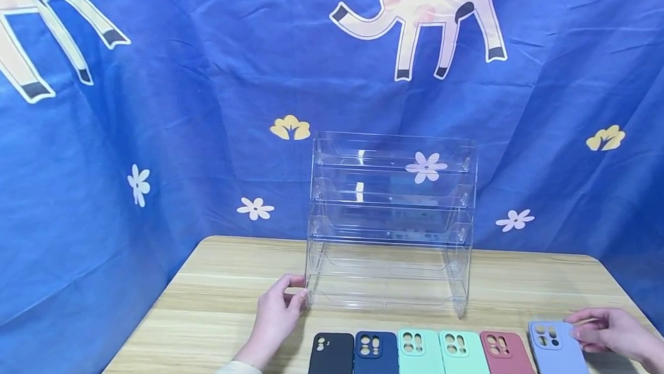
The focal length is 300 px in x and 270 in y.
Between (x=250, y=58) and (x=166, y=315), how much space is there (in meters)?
0.547

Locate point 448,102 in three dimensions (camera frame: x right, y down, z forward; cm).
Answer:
(22.2, -17.9, 53.8)

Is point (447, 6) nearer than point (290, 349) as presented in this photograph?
Yes

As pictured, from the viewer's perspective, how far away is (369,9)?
0.419 meters

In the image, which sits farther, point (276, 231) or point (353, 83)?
point (276, 231)

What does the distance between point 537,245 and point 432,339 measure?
411mm

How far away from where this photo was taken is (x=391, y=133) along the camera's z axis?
58.4cm

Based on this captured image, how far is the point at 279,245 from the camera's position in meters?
0.772

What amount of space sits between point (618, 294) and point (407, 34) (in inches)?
30.36

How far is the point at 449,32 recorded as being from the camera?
44.5 cm

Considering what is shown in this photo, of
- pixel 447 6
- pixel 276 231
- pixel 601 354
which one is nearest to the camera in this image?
pixel 447 6

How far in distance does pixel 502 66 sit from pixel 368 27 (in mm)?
245

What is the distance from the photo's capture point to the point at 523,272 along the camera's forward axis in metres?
0.670

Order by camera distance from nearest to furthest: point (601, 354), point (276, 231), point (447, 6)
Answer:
1. point (447, 6)
2. point (601, 354)
3. point (276, 231)

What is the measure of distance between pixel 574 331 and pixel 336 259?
1.579 feet

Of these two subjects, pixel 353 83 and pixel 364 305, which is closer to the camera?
pixel 353 83

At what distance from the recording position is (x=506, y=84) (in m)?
0.484

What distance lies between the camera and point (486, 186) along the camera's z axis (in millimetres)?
622

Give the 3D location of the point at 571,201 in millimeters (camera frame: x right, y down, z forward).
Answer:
(540, 38, 613)

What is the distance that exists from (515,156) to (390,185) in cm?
26.6

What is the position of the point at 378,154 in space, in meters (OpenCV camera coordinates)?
(0.100, -0.077, 0.617)

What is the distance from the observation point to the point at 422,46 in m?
0.452

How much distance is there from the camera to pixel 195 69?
1.668 feet
